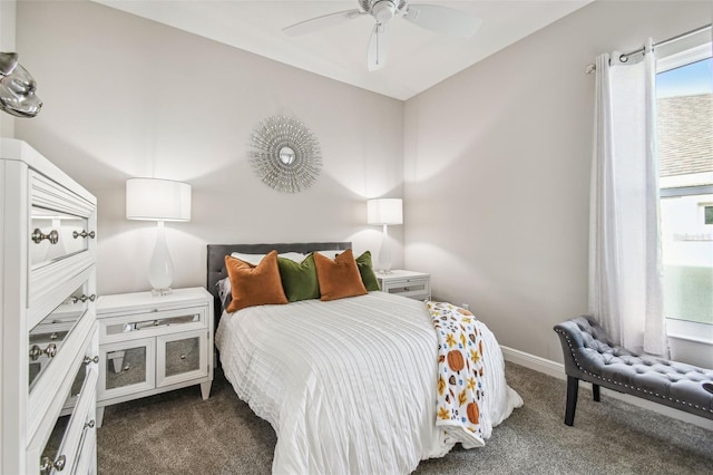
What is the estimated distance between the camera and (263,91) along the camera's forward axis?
3178mm

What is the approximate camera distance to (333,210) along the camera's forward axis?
12.0 feet

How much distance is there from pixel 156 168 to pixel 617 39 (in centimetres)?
360

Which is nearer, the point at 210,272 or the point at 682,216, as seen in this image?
the point at 682,216

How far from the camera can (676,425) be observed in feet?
6.57

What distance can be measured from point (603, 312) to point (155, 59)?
392 centimetres

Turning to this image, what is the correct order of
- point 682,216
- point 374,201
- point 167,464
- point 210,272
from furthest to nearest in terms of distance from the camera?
1. point 374,201
2. point 210,272
3. point 682,216
4. point 167,464

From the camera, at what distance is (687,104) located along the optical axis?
2094 millimetres

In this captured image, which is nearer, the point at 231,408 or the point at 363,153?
the point at 231,408

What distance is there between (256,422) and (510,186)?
2788 millimetres

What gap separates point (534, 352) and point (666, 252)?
1.24 metres

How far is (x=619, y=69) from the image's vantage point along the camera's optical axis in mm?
2270

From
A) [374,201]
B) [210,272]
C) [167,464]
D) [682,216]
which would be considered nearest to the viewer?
[167,464]

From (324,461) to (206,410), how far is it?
1243 millimetres

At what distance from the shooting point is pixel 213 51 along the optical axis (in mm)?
2910

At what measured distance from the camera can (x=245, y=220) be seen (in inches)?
122

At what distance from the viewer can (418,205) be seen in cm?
403

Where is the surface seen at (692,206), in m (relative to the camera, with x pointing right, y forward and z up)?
(2.15, 2.09, 0.20)

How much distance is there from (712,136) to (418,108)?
8.72ft

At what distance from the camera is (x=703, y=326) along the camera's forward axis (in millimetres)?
2025

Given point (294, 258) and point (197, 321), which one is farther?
point (294, 258)

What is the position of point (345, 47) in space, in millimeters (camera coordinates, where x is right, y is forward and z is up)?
(-99, 3051, 1771)

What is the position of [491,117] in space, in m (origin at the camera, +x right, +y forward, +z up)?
(1.32, 3.19, 1.17)
